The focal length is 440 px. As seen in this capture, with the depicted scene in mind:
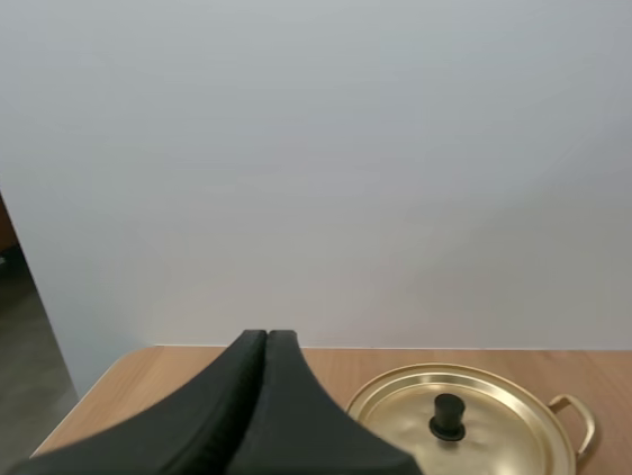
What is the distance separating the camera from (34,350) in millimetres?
1995

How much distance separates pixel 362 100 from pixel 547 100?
186mm

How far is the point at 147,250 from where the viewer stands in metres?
0.553

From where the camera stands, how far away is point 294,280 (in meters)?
0.543

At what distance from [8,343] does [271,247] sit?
2142 millimetres

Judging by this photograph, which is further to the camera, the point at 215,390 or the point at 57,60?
the point at 57,60

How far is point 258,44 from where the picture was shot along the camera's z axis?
17.67 inches

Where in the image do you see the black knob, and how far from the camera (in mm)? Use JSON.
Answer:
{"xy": [449, 417], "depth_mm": 316}

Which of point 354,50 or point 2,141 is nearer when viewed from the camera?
point 354,50

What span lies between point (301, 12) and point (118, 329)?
1.547 feet

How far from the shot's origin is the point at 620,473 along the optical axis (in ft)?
1.201

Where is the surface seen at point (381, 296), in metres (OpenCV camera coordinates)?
(0.080, 0.072, 0.536)

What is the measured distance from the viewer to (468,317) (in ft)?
1.743

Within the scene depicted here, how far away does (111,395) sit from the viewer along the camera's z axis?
1.678 ft

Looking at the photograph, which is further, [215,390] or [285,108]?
[285,108]

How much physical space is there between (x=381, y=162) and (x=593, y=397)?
331 millimetres

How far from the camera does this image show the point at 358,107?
0.461 metres

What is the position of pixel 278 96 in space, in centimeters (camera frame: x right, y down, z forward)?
(-4.0, -15.0, 46.5)
